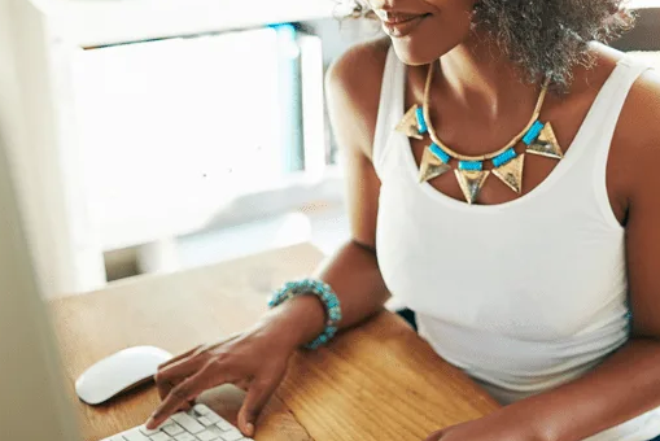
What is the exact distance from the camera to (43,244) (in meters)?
2.34

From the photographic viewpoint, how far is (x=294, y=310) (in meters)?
1.10

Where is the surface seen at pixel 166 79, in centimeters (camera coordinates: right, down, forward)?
(-35, -30, 207)

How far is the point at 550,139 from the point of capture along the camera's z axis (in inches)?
40.5

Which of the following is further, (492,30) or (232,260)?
(232,260)

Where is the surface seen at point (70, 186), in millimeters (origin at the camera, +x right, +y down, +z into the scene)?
(-539, -72, 2038)

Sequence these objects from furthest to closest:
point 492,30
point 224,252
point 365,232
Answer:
point 224,252 > point 365,232 > point 492,30

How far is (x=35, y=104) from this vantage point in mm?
2144

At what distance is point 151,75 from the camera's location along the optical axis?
2.05 m

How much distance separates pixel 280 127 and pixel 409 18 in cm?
121

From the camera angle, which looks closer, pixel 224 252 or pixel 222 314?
pixel 222 314

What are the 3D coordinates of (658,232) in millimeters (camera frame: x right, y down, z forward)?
(345, 13, 990)

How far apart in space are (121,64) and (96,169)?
0.24 meters

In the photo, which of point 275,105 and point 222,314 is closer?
point 222,314

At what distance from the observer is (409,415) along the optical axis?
37.7 inches

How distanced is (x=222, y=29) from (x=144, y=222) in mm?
463

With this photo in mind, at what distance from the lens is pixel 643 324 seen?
3.45 feet

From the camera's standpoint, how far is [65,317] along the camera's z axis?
3.88ft

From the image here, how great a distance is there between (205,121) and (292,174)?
26 cm

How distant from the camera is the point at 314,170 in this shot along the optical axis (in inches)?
90.8

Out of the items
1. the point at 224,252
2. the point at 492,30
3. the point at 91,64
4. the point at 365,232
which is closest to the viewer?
the point at 492,30

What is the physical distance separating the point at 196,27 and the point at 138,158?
316 millimetres

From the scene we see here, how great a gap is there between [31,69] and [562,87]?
1.40 meters
